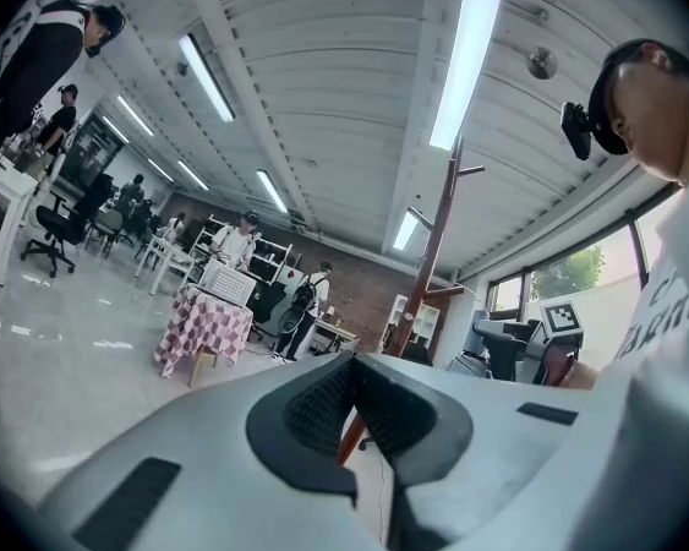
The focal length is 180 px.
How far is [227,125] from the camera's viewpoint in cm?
222.4

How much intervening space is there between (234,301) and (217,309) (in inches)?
10.43

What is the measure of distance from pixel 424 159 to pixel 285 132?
1.915 meters

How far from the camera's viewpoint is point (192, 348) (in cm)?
113.5

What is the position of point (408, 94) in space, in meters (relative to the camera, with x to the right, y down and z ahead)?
(0.552, -1.601, 1.165)

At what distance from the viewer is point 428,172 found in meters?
1.905

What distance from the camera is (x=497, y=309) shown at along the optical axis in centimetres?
267.9

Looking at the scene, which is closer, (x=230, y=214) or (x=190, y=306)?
(x=190, y=306)

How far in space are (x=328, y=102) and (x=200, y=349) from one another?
2.621 metres

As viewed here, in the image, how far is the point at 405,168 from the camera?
6.072 feet

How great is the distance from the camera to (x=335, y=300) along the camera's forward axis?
172.28 inches

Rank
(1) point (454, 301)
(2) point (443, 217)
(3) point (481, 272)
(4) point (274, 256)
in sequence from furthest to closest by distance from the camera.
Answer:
1. (4) point (274, 256)
2. (1) point (454, 301)
3. (3) point (481, 272)
4. (2) point (443, 217)

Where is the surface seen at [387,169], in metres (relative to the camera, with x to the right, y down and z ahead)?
(0.553, -1.381, 2.156)

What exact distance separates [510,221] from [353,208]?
262.9 centimetres

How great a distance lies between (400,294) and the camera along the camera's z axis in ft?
13.883

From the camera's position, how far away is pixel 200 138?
8.820 feet

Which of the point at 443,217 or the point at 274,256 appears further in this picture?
the point at 274,256

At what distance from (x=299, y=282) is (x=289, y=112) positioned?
10.094 feet

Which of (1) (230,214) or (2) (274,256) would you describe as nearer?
(2) (274,256)

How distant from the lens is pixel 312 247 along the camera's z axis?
4.736 m

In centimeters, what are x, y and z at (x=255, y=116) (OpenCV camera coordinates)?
(-120.8, -206.6, 183.3)

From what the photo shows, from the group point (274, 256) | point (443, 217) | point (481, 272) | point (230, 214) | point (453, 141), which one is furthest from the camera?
point (230, 214)

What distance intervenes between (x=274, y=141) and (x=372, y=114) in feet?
5.303
